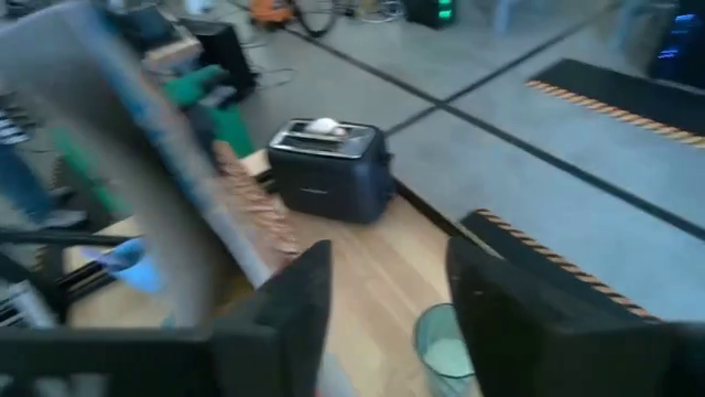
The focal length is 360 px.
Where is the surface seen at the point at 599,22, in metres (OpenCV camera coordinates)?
(2.143, -1.521, 3.050)

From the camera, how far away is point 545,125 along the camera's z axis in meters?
2.215

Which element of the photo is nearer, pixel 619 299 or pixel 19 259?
pixel 19 259

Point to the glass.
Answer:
(443,347)

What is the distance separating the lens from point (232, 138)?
80.26 inches

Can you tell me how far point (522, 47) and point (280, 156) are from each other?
118.14 inches

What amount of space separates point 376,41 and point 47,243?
11.470ft

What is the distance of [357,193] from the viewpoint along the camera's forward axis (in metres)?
0.685

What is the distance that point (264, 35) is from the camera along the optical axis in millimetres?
4261

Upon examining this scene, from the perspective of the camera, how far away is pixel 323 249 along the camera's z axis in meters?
0.096

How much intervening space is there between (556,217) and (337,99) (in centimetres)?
185.9

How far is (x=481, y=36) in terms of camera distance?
10.703 ft

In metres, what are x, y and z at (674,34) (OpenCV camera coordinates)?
(1.990, -1.009, 2.181)

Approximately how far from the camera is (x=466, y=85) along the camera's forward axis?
271.3 cm

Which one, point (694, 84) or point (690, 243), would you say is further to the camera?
point (694, 84)

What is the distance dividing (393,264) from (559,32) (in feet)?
10.858

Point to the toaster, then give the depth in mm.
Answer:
(329,167), 663 mm

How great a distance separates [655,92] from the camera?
2.245m
